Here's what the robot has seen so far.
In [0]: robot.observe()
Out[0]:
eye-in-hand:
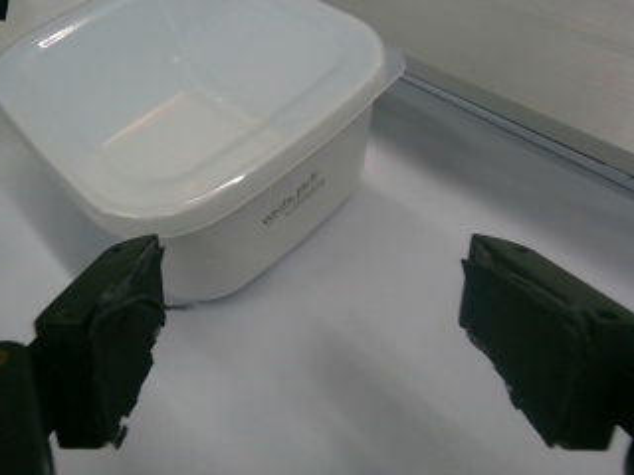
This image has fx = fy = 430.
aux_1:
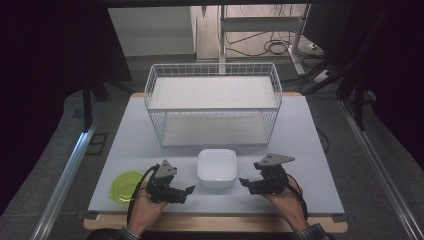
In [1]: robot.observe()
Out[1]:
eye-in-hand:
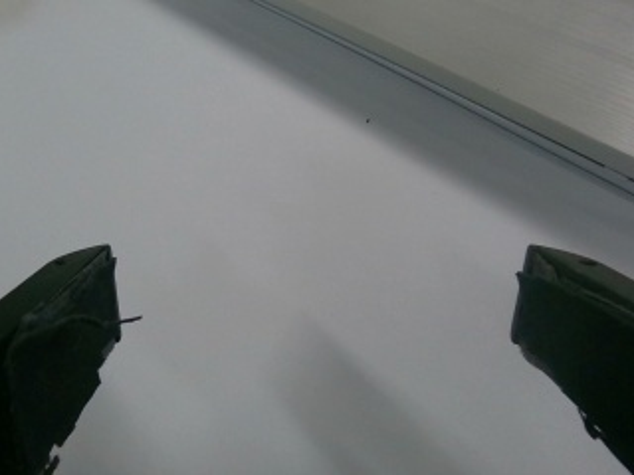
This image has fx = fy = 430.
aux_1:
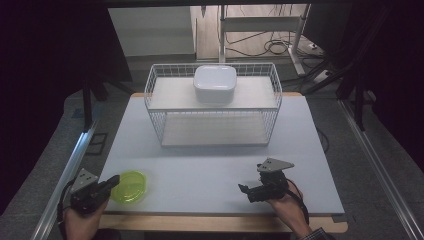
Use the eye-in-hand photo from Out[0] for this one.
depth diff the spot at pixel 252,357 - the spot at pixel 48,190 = -4.4 centimetres
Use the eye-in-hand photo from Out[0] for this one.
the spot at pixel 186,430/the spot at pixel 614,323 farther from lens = the spot at pixel 186,430
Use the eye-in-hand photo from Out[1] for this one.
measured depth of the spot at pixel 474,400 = 14.9 centimetres
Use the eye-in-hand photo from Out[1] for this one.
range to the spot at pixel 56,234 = 17.9 centimetres
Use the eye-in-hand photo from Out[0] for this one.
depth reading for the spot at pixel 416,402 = 14.7 centimetres
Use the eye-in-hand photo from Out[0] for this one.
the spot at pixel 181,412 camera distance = 14.5 centimetres
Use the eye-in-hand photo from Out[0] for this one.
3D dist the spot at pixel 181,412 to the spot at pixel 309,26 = 14.5 centimetres
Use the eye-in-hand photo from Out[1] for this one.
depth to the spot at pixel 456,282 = 17.4 centimetres
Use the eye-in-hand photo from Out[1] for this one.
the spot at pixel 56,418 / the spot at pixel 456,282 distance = 14.6 centimetres
